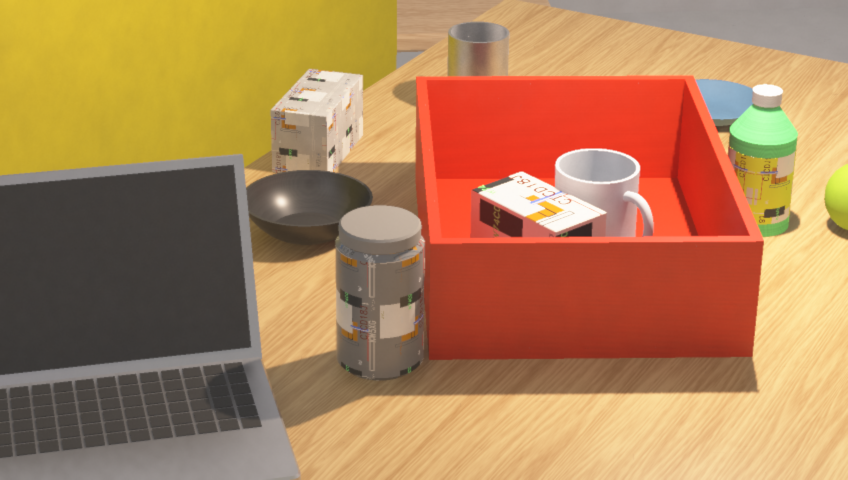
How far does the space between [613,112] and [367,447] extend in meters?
0.61

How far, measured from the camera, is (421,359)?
5.796ft

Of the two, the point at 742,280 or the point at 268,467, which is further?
the point at 742,280

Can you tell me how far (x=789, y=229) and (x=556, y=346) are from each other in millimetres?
380

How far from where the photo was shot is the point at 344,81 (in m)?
2.19

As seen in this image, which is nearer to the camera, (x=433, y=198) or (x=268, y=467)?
(x=268, y=467)

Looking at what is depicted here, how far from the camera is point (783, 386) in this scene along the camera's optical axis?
1749mm

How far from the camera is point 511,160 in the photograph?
2.12 metres

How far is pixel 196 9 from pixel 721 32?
2228 mm

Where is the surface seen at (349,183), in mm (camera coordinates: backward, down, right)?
(-2046, -60, -79)

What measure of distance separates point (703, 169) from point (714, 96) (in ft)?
1.24

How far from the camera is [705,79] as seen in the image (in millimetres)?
2352

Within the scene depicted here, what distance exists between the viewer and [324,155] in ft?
6.96

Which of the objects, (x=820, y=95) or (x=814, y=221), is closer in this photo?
(x=814, y=221)

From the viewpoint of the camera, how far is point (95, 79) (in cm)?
218.5

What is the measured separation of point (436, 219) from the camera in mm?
1775

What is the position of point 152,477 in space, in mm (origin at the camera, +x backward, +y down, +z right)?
(-1586, 194, -222)
